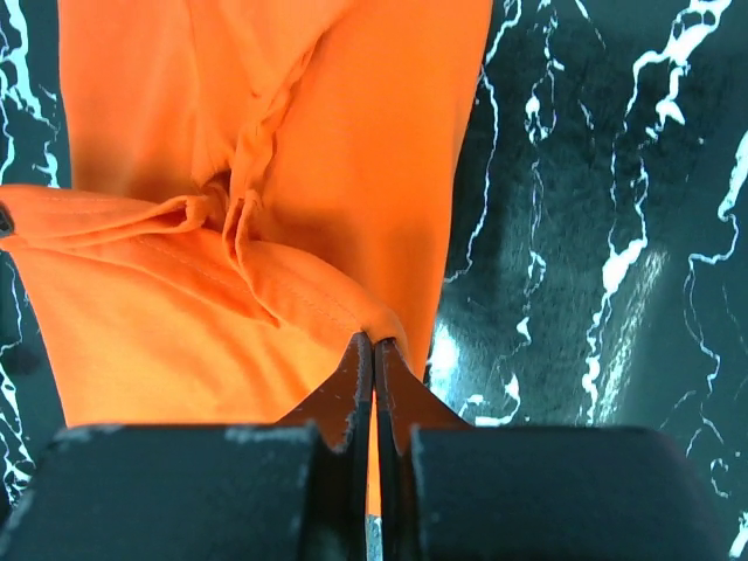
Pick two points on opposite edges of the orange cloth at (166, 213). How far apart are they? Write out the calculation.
True size ~ 19.7 cm
Edge pixels: (9, 213), (449, 213)
Size in the image = 449 - 9 = 440 px
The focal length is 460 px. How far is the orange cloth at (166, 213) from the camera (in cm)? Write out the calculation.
Depth = focal length * true size / size in the image = 460 * 19.7 / 440 = 20.6 cm
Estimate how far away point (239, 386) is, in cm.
22.7
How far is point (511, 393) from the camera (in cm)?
24.1
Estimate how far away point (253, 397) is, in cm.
22.8
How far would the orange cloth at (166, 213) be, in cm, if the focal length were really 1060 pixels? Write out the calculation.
Depth = focal length * true size / size in the image = 1060 * 19.7 / 440 = 47.5 cm
